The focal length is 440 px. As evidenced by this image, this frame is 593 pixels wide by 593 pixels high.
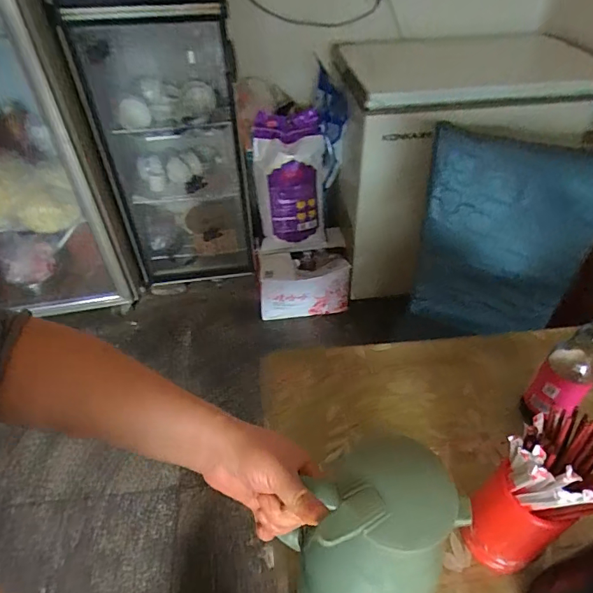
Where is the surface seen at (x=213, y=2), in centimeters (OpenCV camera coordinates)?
(-21.9, -78.1, 124.0)

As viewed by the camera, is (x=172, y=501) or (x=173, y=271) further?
(x=173, y=271)

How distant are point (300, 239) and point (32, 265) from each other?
985 mm

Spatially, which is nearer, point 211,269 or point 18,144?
point 18,144

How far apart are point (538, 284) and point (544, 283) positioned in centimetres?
1.3

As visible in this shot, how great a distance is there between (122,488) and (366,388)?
39.08 inches

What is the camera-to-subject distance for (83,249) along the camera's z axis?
1.553 m

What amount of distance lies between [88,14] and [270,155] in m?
0.759

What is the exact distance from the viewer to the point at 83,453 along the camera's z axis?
140.6 cm

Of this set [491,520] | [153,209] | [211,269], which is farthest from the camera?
[211,269]

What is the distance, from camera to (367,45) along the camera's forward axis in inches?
78.87

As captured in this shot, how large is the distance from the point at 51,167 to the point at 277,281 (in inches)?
32.39

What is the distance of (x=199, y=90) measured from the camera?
153.4cm

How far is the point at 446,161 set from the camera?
1.130 m

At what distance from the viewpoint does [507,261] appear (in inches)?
44.21

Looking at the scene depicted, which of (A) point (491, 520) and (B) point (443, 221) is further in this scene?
(B) point (443, 221)

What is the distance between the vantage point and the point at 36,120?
1.259m

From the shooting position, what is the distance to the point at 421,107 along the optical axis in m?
1.444

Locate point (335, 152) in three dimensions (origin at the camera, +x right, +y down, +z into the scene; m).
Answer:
(0.170, -0.606, 1.905)

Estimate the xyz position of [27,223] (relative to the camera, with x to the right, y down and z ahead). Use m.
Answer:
(-0.832, -0.222, 1.414)

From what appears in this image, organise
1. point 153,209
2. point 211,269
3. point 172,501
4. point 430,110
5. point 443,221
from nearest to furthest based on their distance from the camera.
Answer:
point 443,221
point 172,501
point 430,110
point 153,209
point 211,269

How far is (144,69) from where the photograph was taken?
1410 millimetres

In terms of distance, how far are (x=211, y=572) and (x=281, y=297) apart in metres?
0.987
